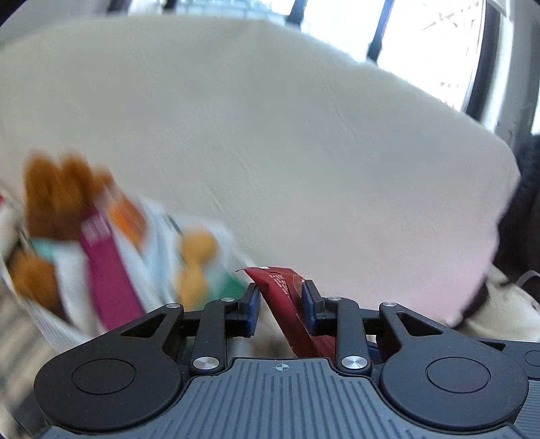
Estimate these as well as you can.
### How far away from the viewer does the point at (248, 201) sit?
roughly 39.6 centimetres

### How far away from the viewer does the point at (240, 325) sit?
roughly 10.2 centimetres

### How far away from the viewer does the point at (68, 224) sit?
roughly 19.0 centimetres

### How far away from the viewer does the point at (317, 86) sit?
roughly 35.9 centimetres

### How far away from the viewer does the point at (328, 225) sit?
roughly 40.5 centimetres

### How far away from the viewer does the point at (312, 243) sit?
roughly 41.4 centimetres

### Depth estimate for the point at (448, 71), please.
roughly 93.5 centimetres

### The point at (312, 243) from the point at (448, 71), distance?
roughly 133.6 centimetres

